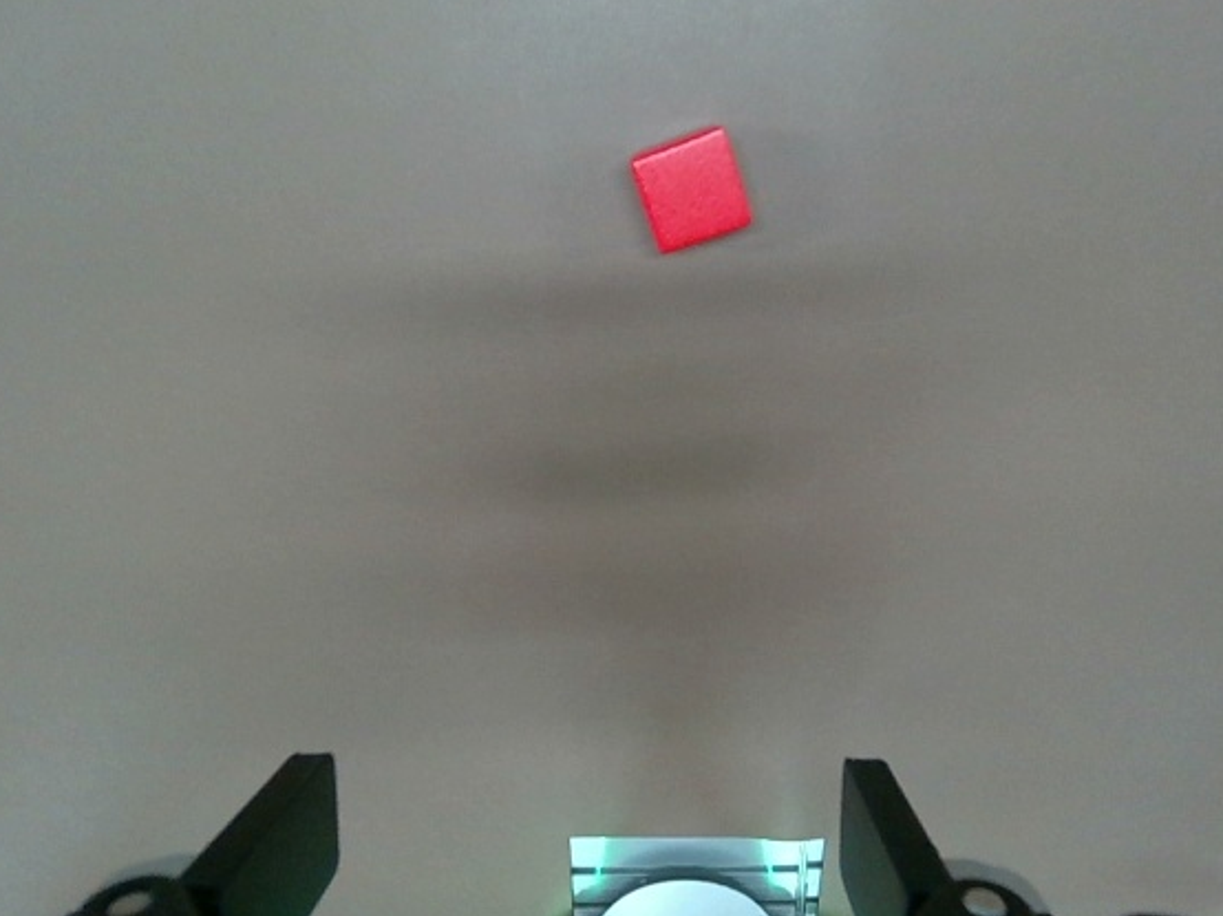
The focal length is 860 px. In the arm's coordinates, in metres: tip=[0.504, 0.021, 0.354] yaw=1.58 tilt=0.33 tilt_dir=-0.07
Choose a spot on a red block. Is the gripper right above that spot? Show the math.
Red block: pixel (687, 177)
Spot straight below the gripper: (642, 308)
Error right in the picture ≈ 0.026 m
Error up in the picture ≈ 0.076 m
Picture right, in the arm's axes = (cos(yaw), sin(yaw)) = (cos(1.58), sin(1.58)) = (-0.009, 1.000)
Picture up, in the arm's axes = (-sin(yaw), cos(yaw)) = (-1.000, -0.009)
Move = error right · picture right + error up · picture up = 0.026 · (-0.009, 1.000) + 0.076 · (-1.000, -0.009) = (-0.076, 0.025) m
Target = tip + move = (0.504, 0.021) + (-0.076, 0.025) = (0.428, 0.046) m
Distance to move = √((-0.076)² + 0.025²) = 0.080 m
Lined up (within 0.02 m)? 0.080 ≥ 0.02, so no
